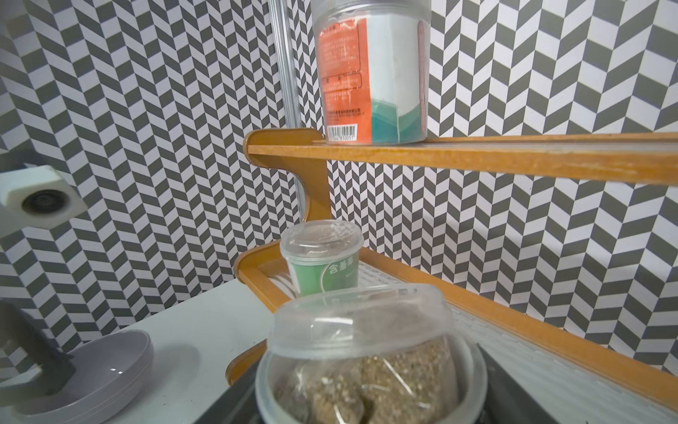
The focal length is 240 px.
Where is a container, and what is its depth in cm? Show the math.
Location: (321, 245)
Opposite edges: (287, 262), (359, 248)
Apparent size = sqrt((359 - 287)^2 + (262 - 248)^2) = 73 px
Physical size ≈ 6.7 cm
Distance = focal length * physical size / apparent size = 240 * 6.7 / 73 = 22.0 cm
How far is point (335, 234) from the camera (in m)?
0.23
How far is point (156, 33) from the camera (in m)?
0.45
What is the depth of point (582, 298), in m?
0.34
